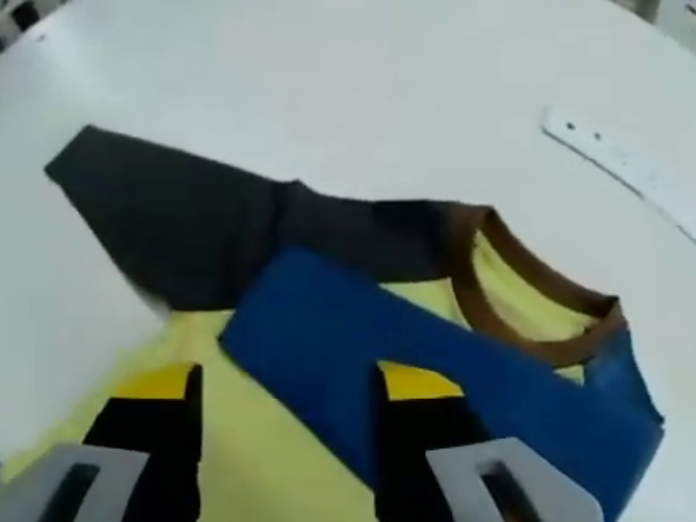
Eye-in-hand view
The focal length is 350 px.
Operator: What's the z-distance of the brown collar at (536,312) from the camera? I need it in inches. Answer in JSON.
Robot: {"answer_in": 8.2}
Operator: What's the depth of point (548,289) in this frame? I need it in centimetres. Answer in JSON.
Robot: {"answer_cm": 21.2}
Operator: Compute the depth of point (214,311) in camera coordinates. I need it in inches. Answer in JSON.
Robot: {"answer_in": 8.7}
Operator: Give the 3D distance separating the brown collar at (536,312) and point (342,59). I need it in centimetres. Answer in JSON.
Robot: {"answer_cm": 32.1}
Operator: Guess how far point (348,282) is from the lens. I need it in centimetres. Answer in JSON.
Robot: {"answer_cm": 22.6}
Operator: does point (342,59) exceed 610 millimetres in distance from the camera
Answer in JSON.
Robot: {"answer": false}
